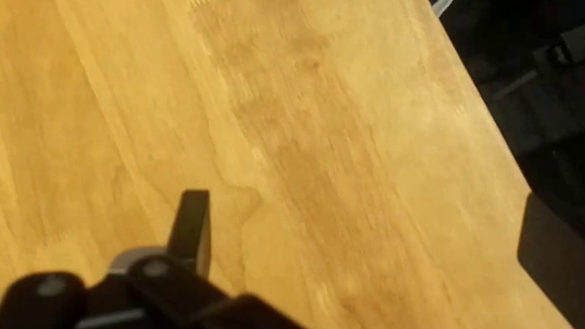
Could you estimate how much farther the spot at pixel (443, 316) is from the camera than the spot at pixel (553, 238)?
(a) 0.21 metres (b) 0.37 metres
a
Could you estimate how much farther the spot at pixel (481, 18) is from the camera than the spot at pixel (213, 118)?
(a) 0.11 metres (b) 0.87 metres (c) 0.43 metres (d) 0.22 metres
b
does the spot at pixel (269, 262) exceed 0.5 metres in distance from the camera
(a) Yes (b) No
b
